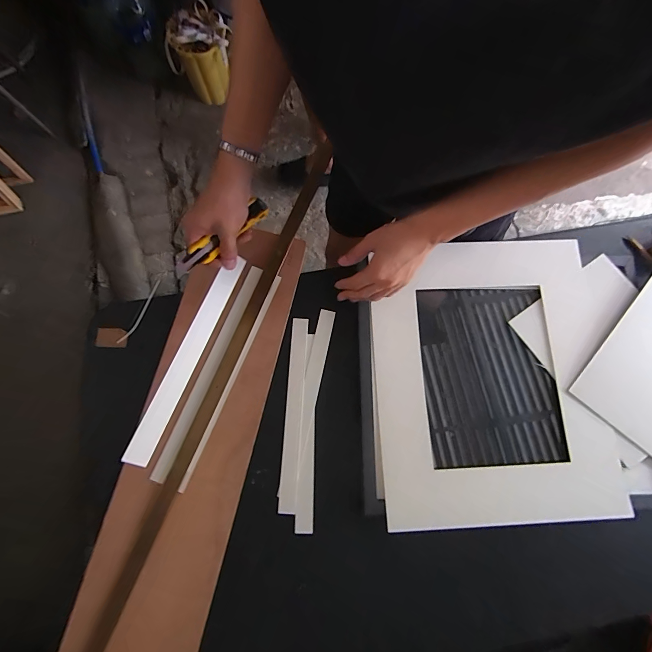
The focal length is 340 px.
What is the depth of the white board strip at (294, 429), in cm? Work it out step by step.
Endpoints: (300, 318), (286, 514)
Actual size ≈ 31.0 cm
Size in the image = √((300 - 286)² + (514 - 318)²) = 196 px
Depth = focal length · actual size / size in the image = 340 · 31.0 / 196 = 53.8 cm
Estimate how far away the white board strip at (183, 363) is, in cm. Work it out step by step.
Endpoints: (237, 257), (134, 465)
Actual size ≈ 30.2 cm
Size in the image = √((237 - 134)² + (465 - 257)²) = 232 px
Depth = focal length · actual size / size in the image = 340 · 30.2 / 232 = 44.3 cm
